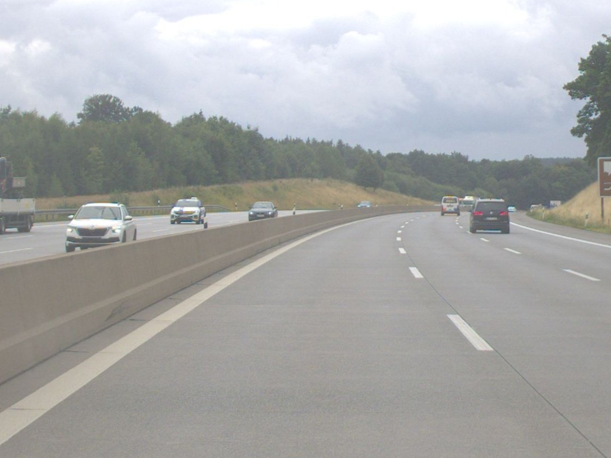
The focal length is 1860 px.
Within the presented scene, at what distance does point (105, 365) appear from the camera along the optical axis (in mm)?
17002

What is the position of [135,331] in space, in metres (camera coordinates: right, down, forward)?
(-1.92, 1.15, 21.22)

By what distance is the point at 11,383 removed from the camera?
1483 cm

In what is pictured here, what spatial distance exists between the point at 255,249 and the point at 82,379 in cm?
2967

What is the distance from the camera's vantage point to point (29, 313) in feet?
53.3

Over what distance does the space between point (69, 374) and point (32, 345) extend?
40cm

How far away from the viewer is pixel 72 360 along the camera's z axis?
1742cm

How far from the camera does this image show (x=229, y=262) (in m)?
38.6

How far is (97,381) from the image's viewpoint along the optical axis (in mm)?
15605

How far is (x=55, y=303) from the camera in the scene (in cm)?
1783

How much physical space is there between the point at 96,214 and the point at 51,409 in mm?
45822

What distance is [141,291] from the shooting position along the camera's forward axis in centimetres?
2405

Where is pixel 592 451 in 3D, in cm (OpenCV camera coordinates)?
(175, 135, 1134)

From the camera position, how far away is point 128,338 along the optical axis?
2024 centimetres

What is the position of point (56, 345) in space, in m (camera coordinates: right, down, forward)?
(-2.27, 1.06, 17.11)

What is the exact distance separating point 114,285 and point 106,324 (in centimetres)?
140
